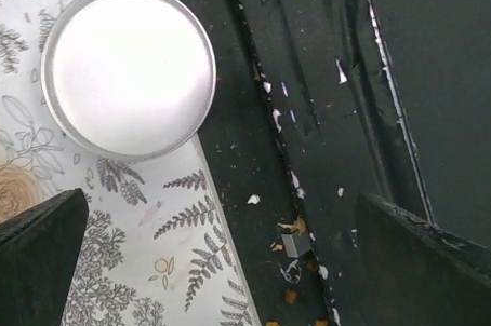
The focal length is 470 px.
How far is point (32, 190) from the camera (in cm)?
24.7
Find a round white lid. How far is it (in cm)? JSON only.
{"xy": [129, 71], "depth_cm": 23.3}
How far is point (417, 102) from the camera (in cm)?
22.5
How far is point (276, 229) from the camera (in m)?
0.26
